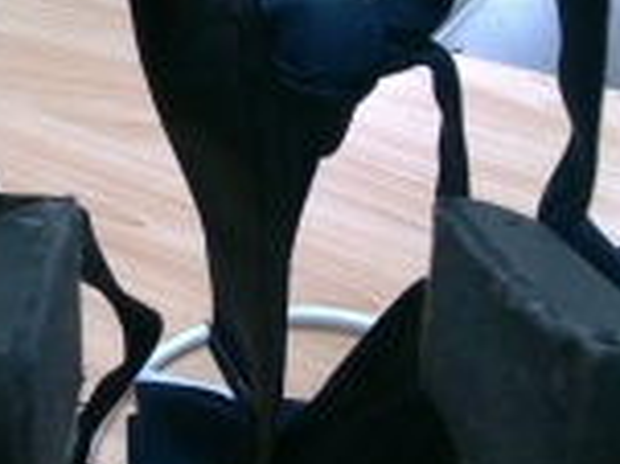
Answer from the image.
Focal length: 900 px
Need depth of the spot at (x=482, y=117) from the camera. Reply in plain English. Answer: From where the picture was taken, the spot at (x=482, y=117) is about 16.1 inches away.
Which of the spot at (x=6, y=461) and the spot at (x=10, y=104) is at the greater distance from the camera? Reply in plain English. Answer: Comparing the spot at (x=6, y=461) with the spot at (x=10, y=104), the object at greater depth is the spot at (x=10, y=104).
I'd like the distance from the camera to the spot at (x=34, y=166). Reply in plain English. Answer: From the lens, the spot at (x=34, y=166) is about 14.7 inches away.
